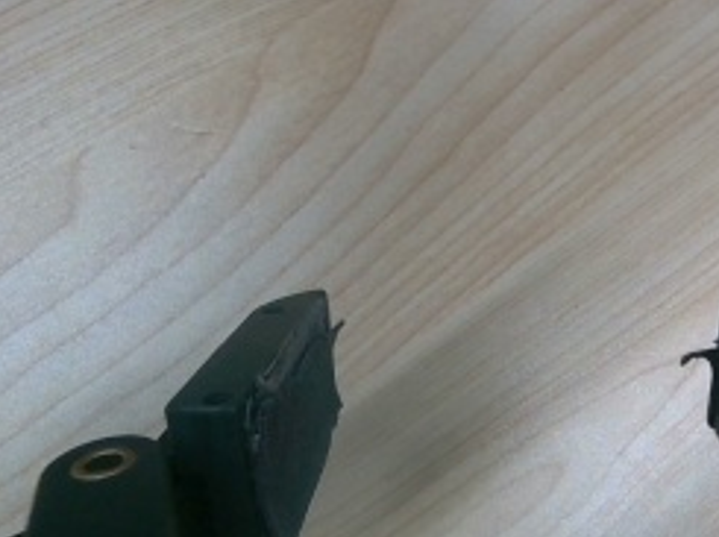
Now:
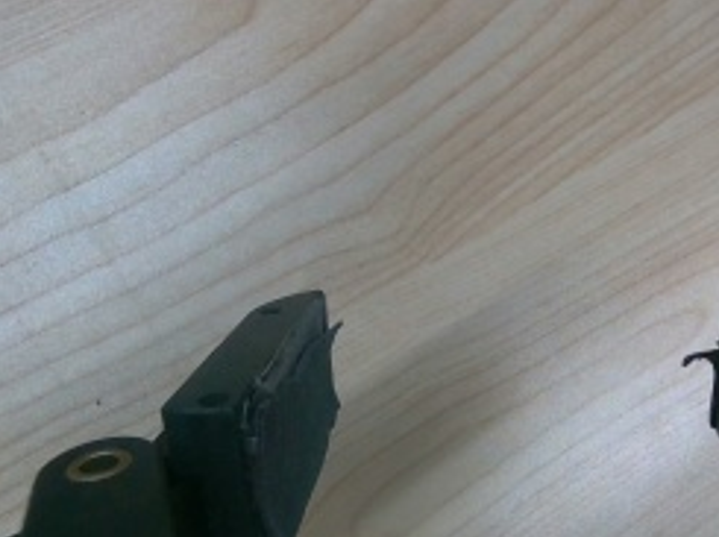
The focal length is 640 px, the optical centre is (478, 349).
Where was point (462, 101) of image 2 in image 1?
[293, 276]
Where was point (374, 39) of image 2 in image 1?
[199, 224]
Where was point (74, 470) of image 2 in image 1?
on the gripper
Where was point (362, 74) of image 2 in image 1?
[189, 261]
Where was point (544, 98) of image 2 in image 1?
[380, 261]
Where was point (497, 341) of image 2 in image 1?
[341, 521]
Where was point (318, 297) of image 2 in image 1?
on the gripper
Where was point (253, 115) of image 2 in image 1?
[79, 318]
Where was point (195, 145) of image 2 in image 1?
[20, 355]
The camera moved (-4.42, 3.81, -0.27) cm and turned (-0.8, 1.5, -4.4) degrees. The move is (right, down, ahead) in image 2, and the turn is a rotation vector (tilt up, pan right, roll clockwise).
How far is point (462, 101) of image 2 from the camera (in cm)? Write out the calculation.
Match in image 1: (293, 276)
Lens distortion: small
Without the rotation = (293, 276) rotated by (0.8, -1.5, 4.4) degrees = (281, 252)
Shift in x = 281 - 462 = -181 px
Pixels from centre = 281 - 478 = -197 px
Depth = (focal length · move right - pixels from centre · move ahead) / shift = (640 · (-4.42) - (-197) · (-0.27)) / (-181) = (-2828.8 - 53.19) / (-181) = -2881.99 / (-181) = 15.9 cm
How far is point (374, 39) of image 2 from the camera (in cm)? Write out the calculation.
Match in image 1: (199, 224)
Lens distortion: small
Without the rotation = (199, 224) rotated by (0.8, -1.5, 4.4) degrees = (189, 191)
Shift in x = 189 - 374 = -185 px
Pixels from centre = 189 - 478 = -289 px
Depth = (focal length · move right - pixels from centre · move ahead) / shift = (640 · (-4.42) - (-289) · (-0.27)) / (-185) = (-2828.8 - 78.03) / (-185) = -2906.83 / (-185) = 15.7 cm
